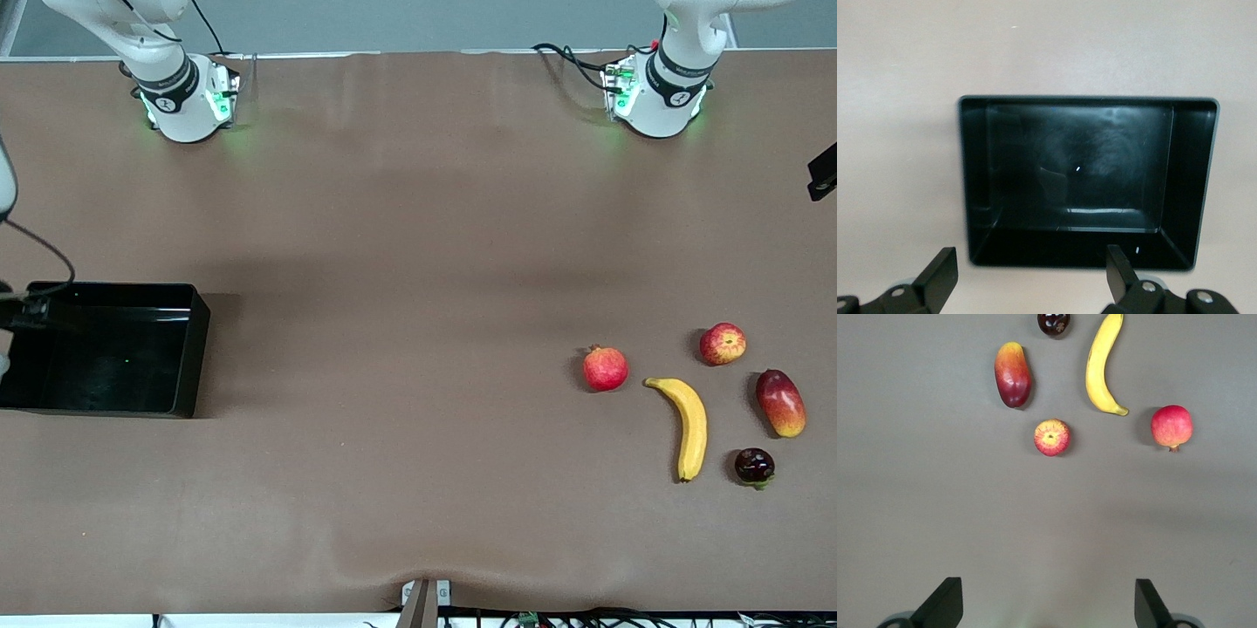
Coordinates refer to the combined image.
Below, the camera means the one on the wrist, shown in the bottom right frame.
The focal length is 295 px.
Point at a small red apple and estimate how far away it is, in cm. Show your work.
Location: (1051, 437)
Endpoints: (1039, 450), (1065, 423)
Size in the image = √((1065 - 1039)² + (450 - 423)²) = 37 px
Physical size ≈ 7.2 cm
Distance from the camera = focal length × physical size / size in the image = 295 × 7.2 / 37 = 57.4 cm
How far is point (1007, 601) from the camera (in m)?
0.717
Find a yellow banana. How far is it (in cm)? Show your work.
Location: (1101, 362)
Endpoints: (1103, 320), (1107, 412)
Size in the image = √((1107 - 1103)² + (412 - 320)²) = 92 px
Physical size ≈ 16.8 cm
Distance from the camera = focal length × physical size / size in the image = 295 × 16.8 / 92 = 53.9 cm
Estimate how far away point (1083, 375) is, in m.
0.587
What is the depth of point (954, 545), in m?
0.696
